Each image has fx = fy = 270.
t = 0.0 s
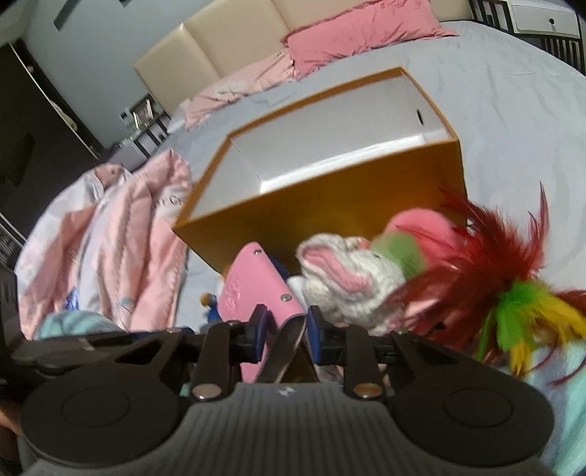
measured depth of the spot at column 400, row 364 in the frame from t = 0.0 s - 0.071 meters.
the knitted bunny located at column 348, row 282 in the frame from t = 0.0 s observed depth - 0.168 meters.
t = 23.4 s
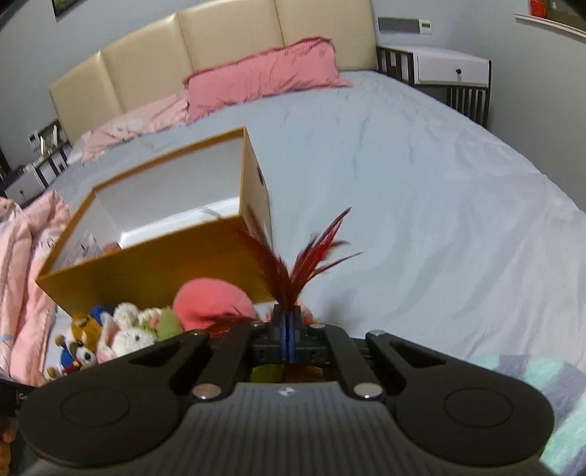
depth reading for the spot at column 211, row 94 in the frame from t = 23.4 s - 1.011 meters.
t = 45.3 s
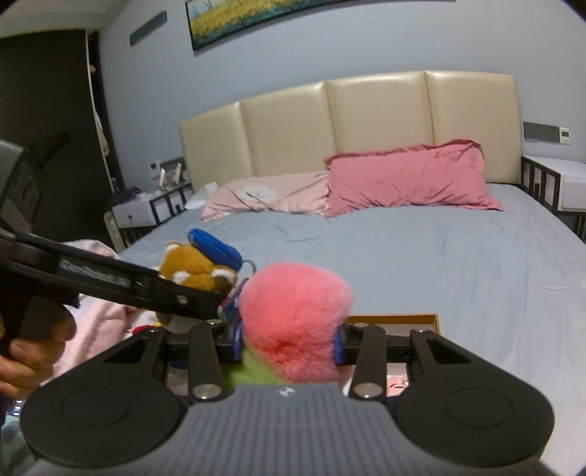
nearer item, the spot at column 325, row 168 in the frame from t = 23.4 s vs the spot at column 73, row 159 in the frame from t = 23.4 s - The spot at column 325, row 168 in the frame from t = 23.4 s.
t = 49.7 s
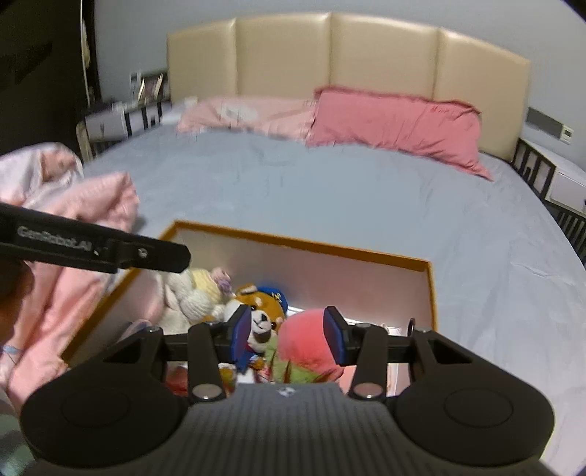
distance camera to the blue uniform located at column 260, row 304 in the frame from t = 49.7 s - 0.292 meters.
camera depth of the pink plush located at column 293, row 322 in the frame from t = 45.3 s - 0.108 meters.
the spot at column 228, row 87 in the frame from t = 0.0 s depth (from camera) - 1.157 meters.
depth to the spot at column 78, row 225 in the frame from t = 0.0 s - 0.449 meters.
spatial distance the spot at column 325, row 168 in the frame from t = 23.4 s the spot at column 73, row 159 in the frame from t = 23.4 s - 1.529 meters.
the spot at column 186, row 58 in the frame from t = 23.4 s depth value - 1.071 meters.
